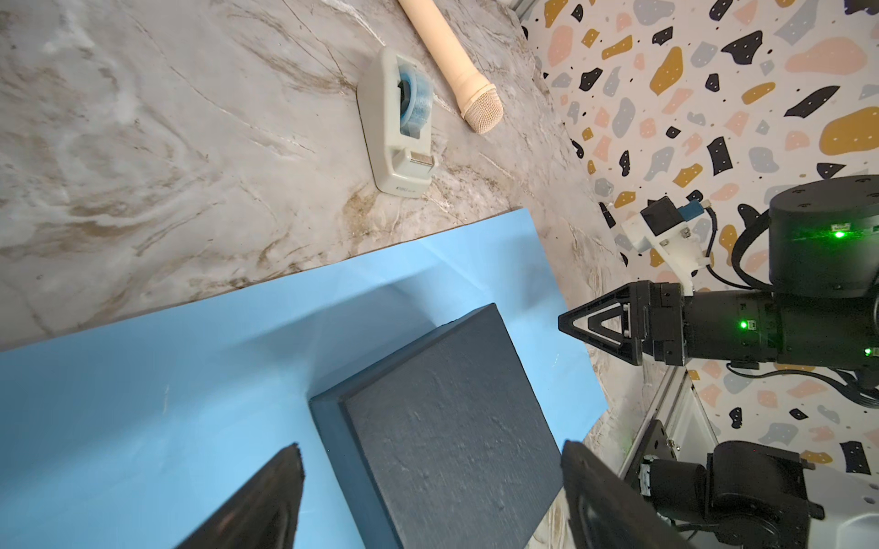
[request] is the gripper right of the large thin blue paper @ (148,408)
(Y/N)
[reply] Y
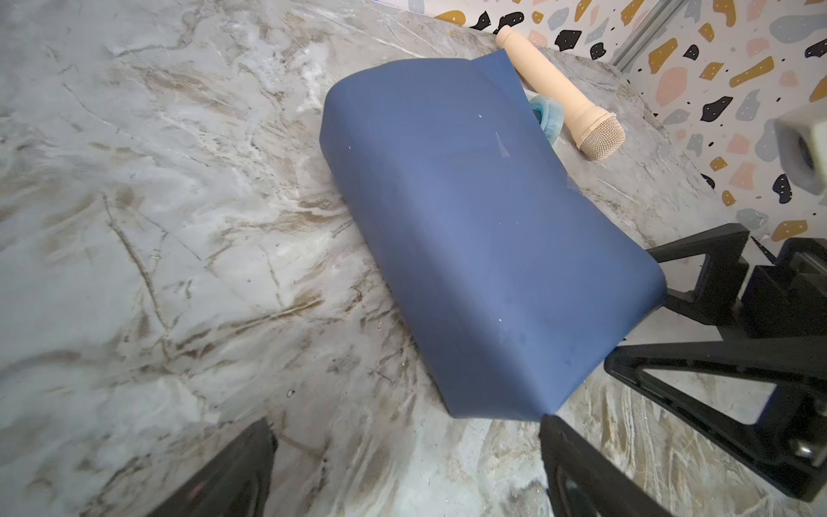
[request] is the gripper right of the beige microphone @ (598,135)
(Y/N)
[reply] N
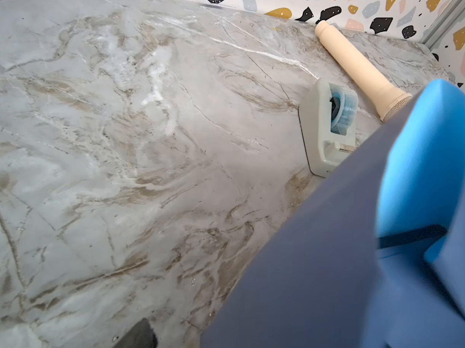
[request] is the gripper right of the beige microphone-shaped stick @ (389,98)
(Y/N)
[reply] N
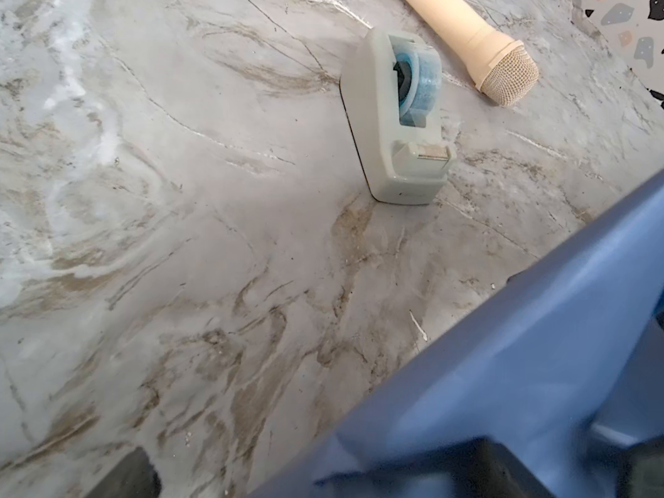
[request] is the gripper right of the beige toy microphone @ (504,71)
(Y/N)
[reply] N
